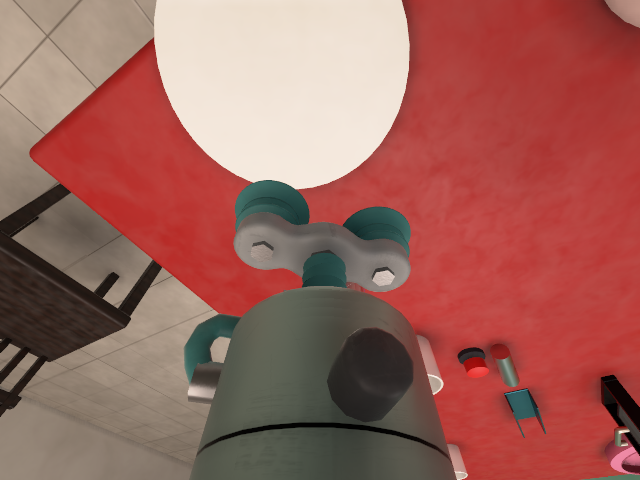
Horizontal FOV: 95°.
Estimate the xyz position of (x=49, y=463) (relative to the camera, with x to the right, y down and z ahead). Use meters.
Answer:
(-2.268, 1.874, 2.466)

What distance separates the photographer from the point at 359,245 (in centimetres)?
11.2

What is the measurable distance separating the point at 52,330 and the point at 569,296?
157.0cm

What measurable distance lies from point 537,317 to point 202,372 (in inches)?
27.38

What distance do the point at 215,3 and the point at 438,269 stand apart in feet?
1.538

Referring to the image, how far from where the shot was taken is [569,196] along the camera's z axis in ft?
1.369

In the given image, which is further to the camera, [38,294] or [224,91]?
[38,294]

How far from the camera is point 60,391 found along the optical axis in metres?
2.435

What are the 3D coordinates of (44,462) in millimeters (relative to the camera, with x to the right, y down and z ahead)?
(-2288, 1848, 2443)

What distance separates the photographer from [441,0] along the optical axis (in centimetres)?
29.0

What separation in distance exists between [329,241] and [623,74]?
0.438 metres

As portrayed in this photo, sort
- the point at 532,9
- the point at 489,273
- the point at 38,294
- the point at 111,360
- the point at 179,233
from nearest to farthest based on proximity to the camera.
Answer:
the point at 532,9, the point at 179,233, the point at 489,273, the point at 38,294, the point at 111,360

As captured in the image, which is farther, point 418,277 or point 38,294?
point 38,294

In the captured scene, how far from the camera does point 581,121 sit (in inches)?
14.01

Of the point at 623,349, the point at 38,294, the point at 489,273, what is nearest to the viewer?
the point at 489,273

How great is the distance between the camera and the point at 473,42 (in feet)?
1.018

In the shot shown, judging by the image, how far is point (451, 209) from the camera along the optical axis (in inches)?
17.08

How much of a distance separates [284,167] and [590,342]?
0.736 m

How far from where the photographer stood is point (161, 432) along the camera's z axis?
9.592 ft

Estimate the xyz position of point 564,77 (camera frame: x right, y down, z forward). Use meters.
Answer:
(0.273, -0.181, 0.328)

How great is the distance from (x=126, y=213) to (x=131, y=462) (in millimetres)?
3771

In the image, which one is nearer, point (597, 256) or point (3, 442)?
point (597, 256)

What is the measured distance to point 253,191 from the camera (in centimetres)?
12.1
